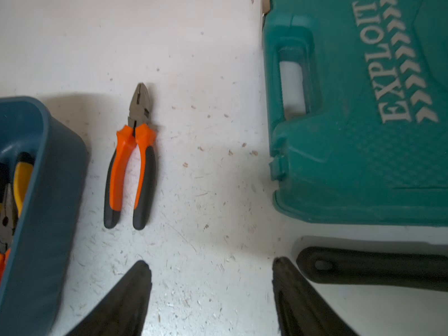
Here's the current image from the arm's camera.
Q1. Which side edge, left or right, could the orange pliers at pixel (135, 134) reach with the shorter sideways trip?
A1. left

Q2. In a sideways sweep starting at the far left edge of the camera view, does the gripper line up with the orange pliers at pixel (135, 134) before or after its current spot?
A2. before

